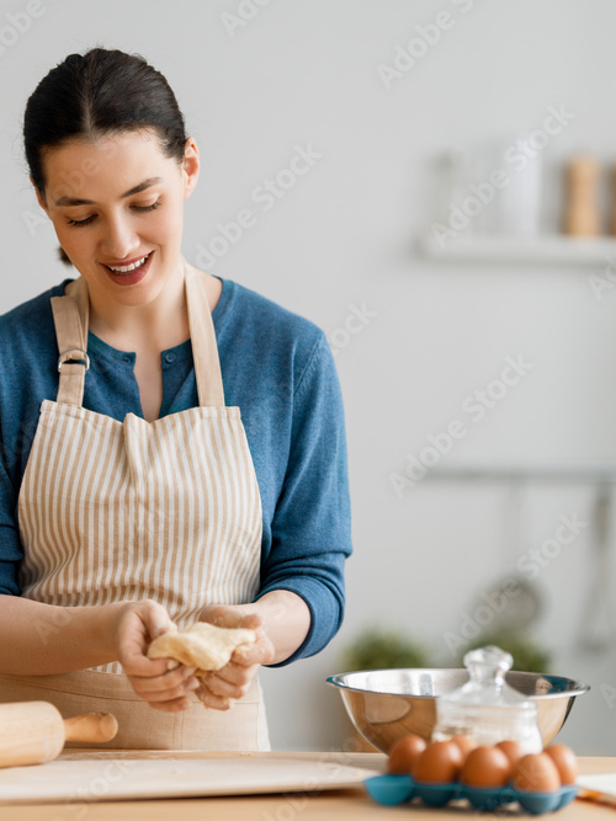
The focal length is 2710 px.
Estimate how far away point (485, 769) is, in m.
2.491
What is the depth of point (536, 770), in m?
2.485
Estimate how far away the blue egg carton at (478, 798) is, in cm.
250.4
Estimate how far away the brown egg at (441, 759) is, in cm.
250.8
